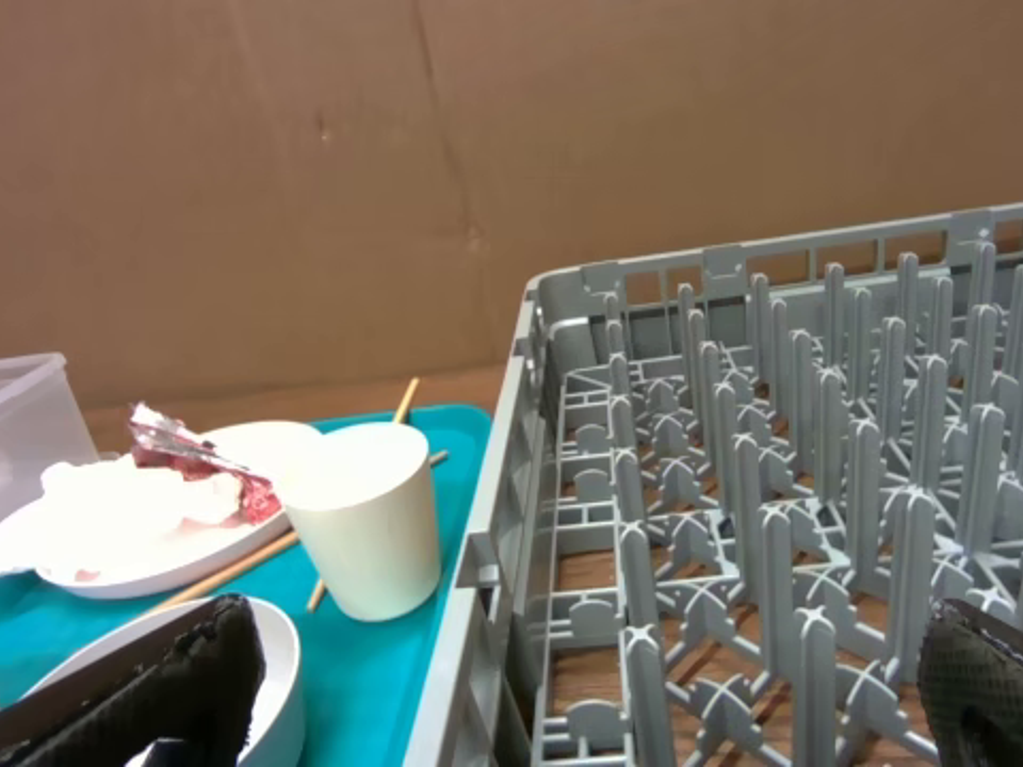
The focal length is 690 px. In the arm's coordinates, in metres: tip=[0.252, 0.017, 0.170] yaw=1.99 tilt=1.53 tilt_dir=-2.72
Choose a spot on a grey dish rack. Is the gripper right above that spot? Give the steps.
Grey dish rack: pixel (774, 450)
Going straight down, the gripper lands: below the picture
Offset right in the picture: about 0.091 m
Offset up in the picture: about 0.299 m
Picture right, in the arm's axes = (cos(yaw), sin(yaw)) = (cos(1.99), sin(1.99)) = (-0.407, 0.913)
Picture up, in the arm's axes = (-sin(yaw), cos(yaw)) = (-0.913, -0.407)
Move = offset right * picture right + offset up * picture up = 0.091 * (-0.407, 0.913) + 0.299 * (-0.913, -0.407) = (-0.310, -0.039) m
Target = tip + move = (0.252, 0.017) + (-0.310, -0.039) = (-0.058, -0.022) m
Length of the move = sqrt((-0.310)^2 + (-0.039)^2) = 0.312 m
Lined up (within 0.02 m)? 0.312 >= 0.02, so no
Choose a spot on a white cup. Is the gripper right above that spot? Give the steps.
White cup: pixel (359, 499)
Going straight down, the gripper lands: below the picture
Offset right in the picture: about -0.121 m
Offset up in the picture: about 0.188 m
Picture right, in the arm's axes = (cos(yaw), sin(yaw)) = (cos(1.99), sin(1.99)) = (-0.407, 0.913)
Picture up, in the arm's axes = (-sin(yaw), cos(yaw)) = (-0.913, -0.407)
Move = offset right * picture right + offset up * picture up = -0.121 * (-0.407, 0.913) + 0.188 * (-0.913, -0.407) = (-0.122, -0.187) m
Target = tip + move = (0.252, 0.017) + (-0.122, -0.187) = (0.130, -0.170) m
Length of the move = sqrt((-0.122)^2 + (-0.187)^2) = 0.223 m
Lined up (within 0.02 m)? 0.223 >= 0.02, so no
